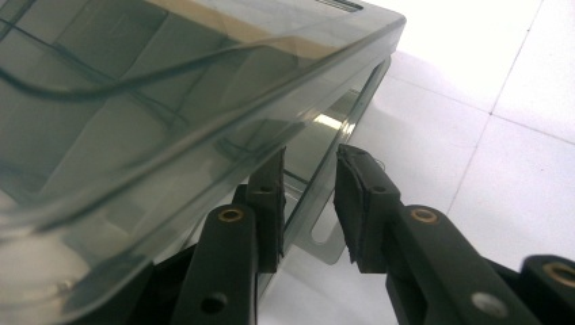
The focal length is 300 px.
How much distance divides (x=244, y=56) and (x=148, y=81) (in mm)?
59

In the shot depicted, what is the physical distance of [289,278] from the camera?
0.442 ft

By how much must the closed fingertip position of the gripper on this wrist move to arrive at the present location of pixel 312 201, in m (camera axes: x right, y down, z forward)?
(0.003, 0.011, 0.019)

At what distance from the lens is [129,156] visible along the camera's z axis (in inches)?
6.35

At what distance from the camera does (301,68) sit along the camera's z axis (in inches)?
6.18

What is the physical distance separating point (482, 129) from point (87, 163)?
0.205 meters

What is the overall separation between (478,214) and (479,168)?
0.84 inches

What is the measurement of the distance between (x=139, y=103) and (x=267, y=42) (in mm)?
83

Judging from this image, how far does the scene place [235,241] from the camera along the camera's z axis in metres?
0.061

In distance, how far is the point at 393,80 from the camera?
153 millimetres

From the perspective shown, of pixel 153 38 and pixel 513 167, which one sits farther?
pixel 153 38

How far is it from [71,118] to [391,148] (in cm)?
18.4

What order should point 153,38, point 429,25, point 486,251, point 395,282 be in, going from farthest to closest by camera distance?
1. point 153,38
2. point 429,25
3. point 486,251
4. point 395,282

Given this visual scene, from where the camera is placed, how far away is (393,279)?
0.070m

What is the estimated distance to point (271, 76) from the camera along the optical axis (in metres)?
0.163

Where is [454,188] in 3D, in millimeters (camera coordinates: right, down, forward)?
(77, 12, 134)

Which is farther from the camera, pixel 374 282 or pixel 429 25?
pixel 429 25

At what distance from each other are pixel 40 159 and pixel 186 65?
3.90 inches

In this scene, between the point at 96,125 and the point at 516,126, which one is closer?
the point at 516,126

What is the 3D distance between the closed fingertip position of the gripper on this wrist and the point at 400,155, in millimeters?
56

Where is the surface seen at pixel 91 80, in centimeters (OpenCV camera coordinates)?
(-12.1, -5.1, 18.1)

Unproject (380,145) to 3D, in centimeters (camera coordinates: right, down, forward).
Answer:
(4.6, -0.8, 14.5)

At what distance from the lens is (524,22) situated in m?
0.150

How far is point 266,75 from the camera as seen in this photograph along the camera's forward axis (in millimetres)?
164

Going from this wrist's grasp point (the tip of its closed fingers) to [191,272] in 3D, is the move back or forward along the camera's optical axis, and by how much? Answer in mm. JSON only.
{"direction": "back", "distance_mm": 59}

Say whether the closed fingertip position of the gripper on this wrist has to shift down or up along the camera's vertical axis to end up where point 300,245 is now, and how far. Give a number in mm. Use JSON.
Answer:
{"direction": "down", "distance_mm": 33}

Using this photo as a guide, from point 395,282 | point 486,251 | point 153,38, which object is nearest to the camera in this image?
point 395,282
